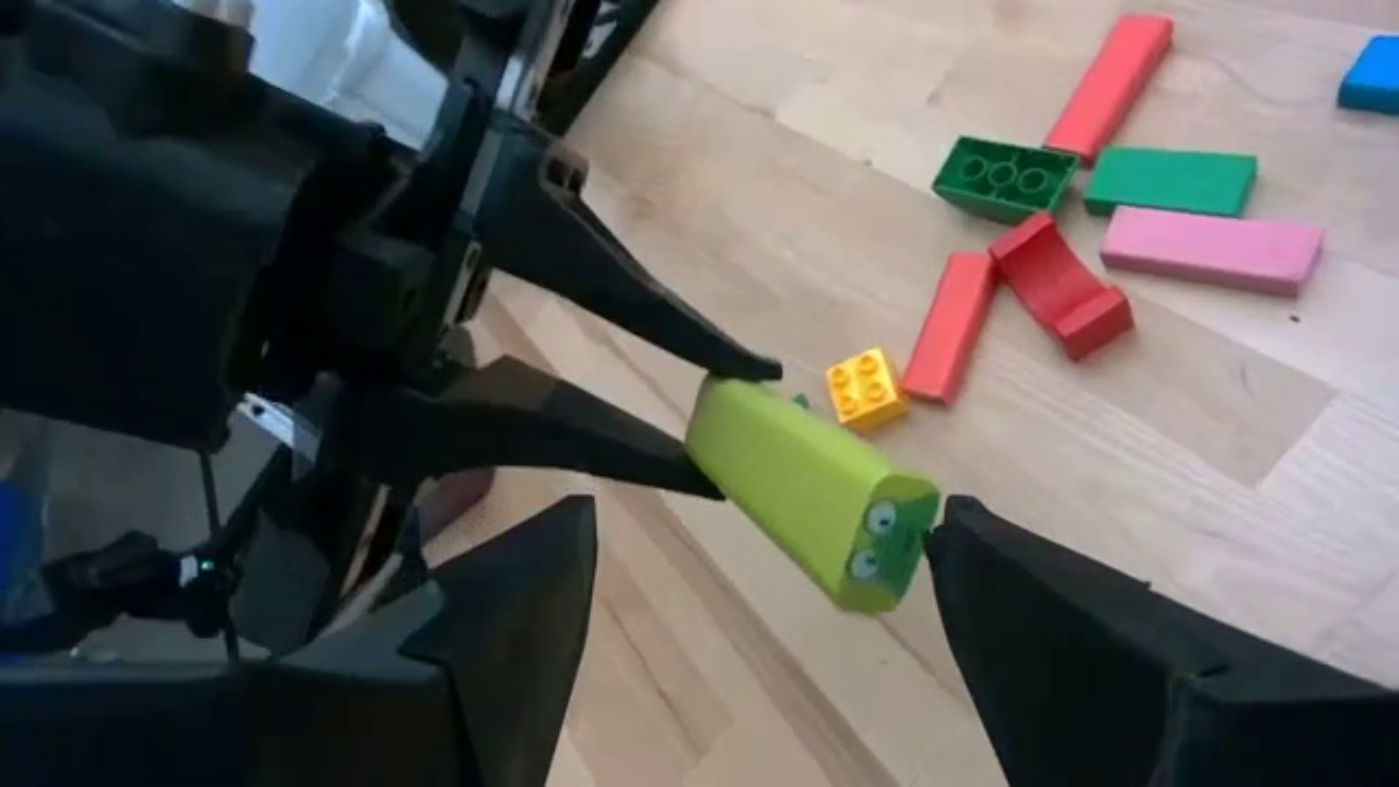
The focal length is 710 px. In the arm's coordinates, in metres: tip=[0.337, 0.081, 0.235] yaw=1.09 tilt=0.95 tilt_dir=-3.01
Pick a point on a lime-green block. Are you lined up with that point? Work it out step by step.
Lime-green block: pixel (842, 510)
Going straight down, the gripper lands at: (834, 536)
Gap right in the picture ≈ 0.002 m
Gap up in the picture ≈ 0.005 m
Picture right, in the arm's axes = (cos(yaw), sin(yaw)) = (cos(1.09), sin(1.09)) = (0.462, 0.887)
Picture up, in the arm's axes = (-sin(yaw), cos(yaw)) = (-0.887, 0.462)
Move = gap right × picture right + gap up × picture up = 0.002 × (0.462, 0.887) + 0.005 × (-0.887, 0.462) = (-0.004, 0.004) m
New position = tip + move = (0.337, 0.081) + (-0.004, 0.004) = (0.333, 0.085) m
Distance to move = √((-0.004)² + 0.004²) = 0.006 m
Lined up (within 0.02 m)? 0.006 < 0.02, so yes
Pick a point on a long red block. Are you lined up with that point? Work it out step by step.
Long red block: pixel (1139, 36)
Going straight down, the gripper lands at: (834, 536)
Gap right in the picture ≈ 0.067 m
Gap up in the picture ≈ 0.264 m
Picture right, in the arm's axes = (cos(yaw), sin(yaw)) = (cos(1.09), sin(1.09)) = (0.462, 0.887)
Picture up, in the arm's axes = (-sin(yaw), cos(yaw)) = (-0.887, 0.462)
Move = gap right × picture right + gap up × picture up = 0.067 × (0.462, 0.887) + 0.264 × (-0.887, 0.462) = (-0.203, 0.181) m
New position = tip + move = (0.337, 0.081) + (-0.203, 0.181) = (0.134, 0.262) m
Distance to move = √((-0.203)² + 0.181²) = 0.272 m
Lined up (within 0.02 m)? 0.272 ≥ 0.02, so no
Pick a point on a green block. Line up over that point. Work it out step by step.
Green block: pixel (1192, 182)
Going straight down, the gripper lands at: (834, 536)
Gap right in the picture ≈ 0.069 m
Gap up in the picture ≈ 0.176 m
Picture right, in the arm's axes = (cos(yaw), sin(yaw)) = (cos(1.09), sin(1.09)) = (0.462, 0.887)
Picture up, in the arm's axes = (-sin(yaw), cos(yaw)) = (-0.887, 0.462)
Move = gap right × picture right + gap up × picture up = 0.069 × (0.462, 0.887) + 0.176 × (-0.887, 0.462) = (-0.124, 0.143) m
New position = tip + move = (0.337, 0.081) + (-0.124, 0.143) = (0.213, 0.224) m
Distance to move = √((-0.124)² + 0.143²) = 0.189 m
Lined up before moving (within 0.02 m)? 0.189 ≥ 0.02, so no
